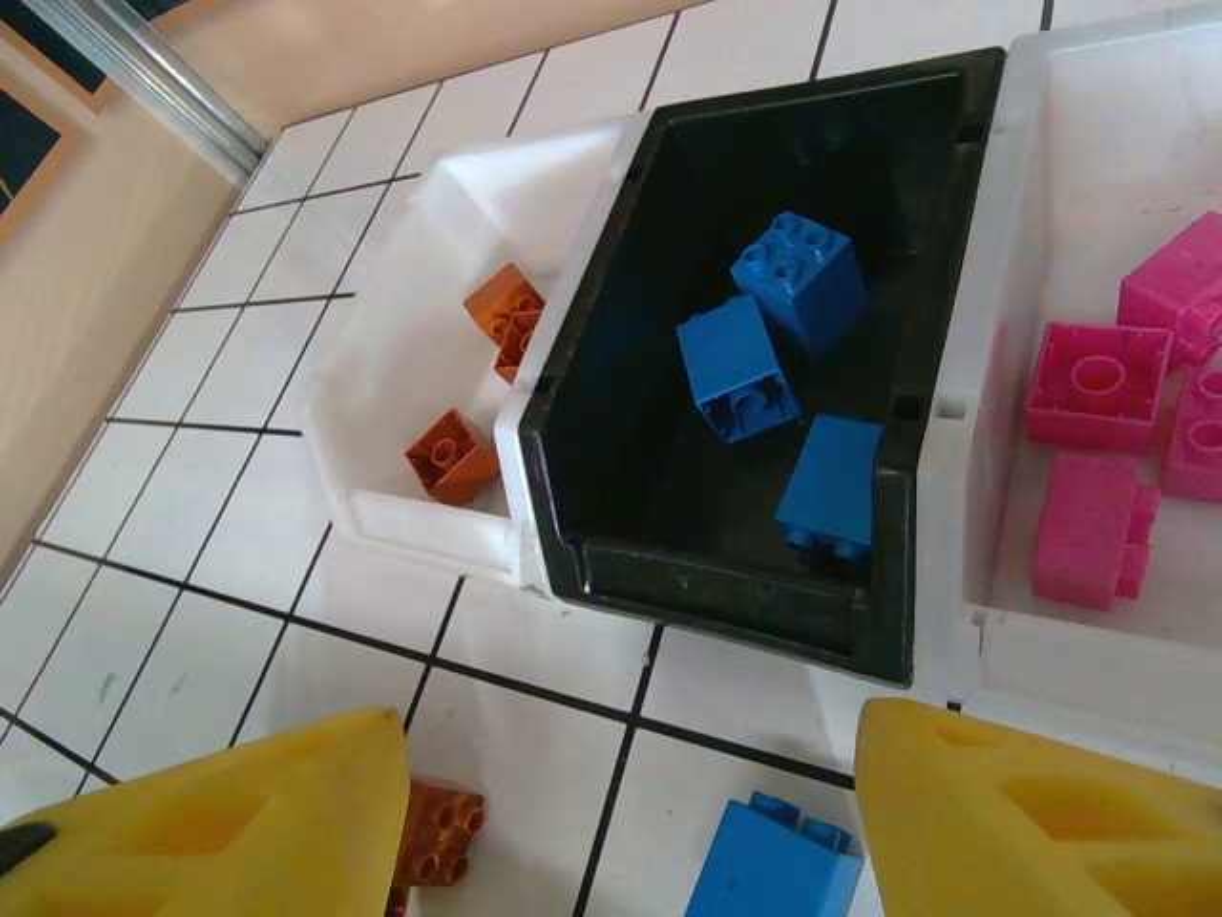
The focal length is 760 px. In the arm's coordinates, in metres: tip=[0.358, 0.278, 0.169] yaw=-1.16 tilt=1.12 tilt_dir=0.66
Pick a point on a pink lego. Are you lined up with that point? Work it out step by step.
Pink lego: at (1093, 545)
Going straight down, the gripper lands at: (885, 866)
Error right in the image: about 0.073 m
Error up in the image: about 0.064 m
Image right, in the arm's axes = (cos(yaw), sin(yaw)) = (cos(-1.16), sin(-1.16)) = (0.399, -0.917)
Image up, in the arm's axes = (-sin(yaw), cos(yaw)) = (0.917, 0.399)
Move = error right * image right + error up * image up = 0.073 * (0.399, -0.917) + 0.064 * (0.917, 0.399) = (0.088, -0.041) m
Goal = tip + move = (0.358, 0.278) + (0.088, -0.041) = (0.446, 0.237) m
Length of the move = sqrt(0.088^2 + (-0.041)^2) = 0.097 m
Lined up (within 0.02 m)? 0.097 >= 0.02, so no
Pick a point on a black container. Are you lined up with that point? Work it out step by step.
Black container: at (655, 514)
Going straight down, the gripper lands at: (885, 866)
Error right in the image: about -0.058 m
Error up in the image: about 0.124 m
Image right, in the arm's axes = (cos(yaw), sin(yaw)) = (cos(-1.16), sin(-1.16)) = (0.399, -0.917)
Image up, in the arm's axes = (-sin(yaw), cos(yaw)) = (0.917, 0.399)
Move = error right * image right + error up * image up = -0.058 * (0.399, -0.917) + 0.124 * (0.917, 0.399) = (0.091, 0.103) m
Goal = tip + move = (0.358, 0.278) + (0.091, 0.103) = (0.449, 0.381) m
Length of the move = sqrt(0.091^2 + 0.103^2) = 0.137 m
Lined up (within 0.02 m)? 0.137 >= 0.02, so no
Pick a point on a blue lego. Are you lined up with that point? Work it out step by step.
Blue lego: at (739, 390)
Going straight down, the gripper lands at: (885, 866)
Error right in the image: about -0.012 m
Error up in the image: about 0.149 m
Image right, in the arm's axes = (cos(yaw), sin(yaw)) = (cos(-1.16), sin(-1.16)) = (0.399, -0.917)
Image up, in the arm's axes = (-sin(yaw), cos(yaw)) = (0.917, 0.399)
Move = error right * image right + error up * image up = -0.012 * (0.399, -0.917) + 0.149 * (0.917, 0.399) = (0.132, 0.070) m
Goal = tip + move = (0.358, 0.278) + (0.132, 0.070) = (0.490, 0.348) m
Length of the move = sqrt(0.132^2 + 0.070^2) = 0.149 m
Lined up (within 0.02 m)? 0.149 >= 0.02, so no
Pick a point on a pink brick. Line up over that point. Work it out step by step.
Pink brick: at (1173, 295)
Going straight down, the gripper lands at: (885, 866)
Error right in the image: about 0.114 m
Error up in the image: about 0.130 m
Image right, in the arm's axes = (cos(yaw), sin(yaw)) = (cos(-1.16), sin(-1.16)) = (0.399, -0.917)
Image up, in the arm's axes = (-sin(yaw), cos(yaw)) = (0.917, 0.399)
Move = error right * image right + error up * image up = 0.114 * (0.399, -0.917) + 0.130 * (0.917, 0.399) = (0.165, -0.053) m
Goal = tip + move = (0.358, 0.278) + (0.165, -0.053) = (0.523, 0.225) m
Length of the move = sqrt(0.165^2 + (-0.053)^2) = 0.173 m
Lined up before the move (within 0.02 m)? 0.173 >= 0.02, so no
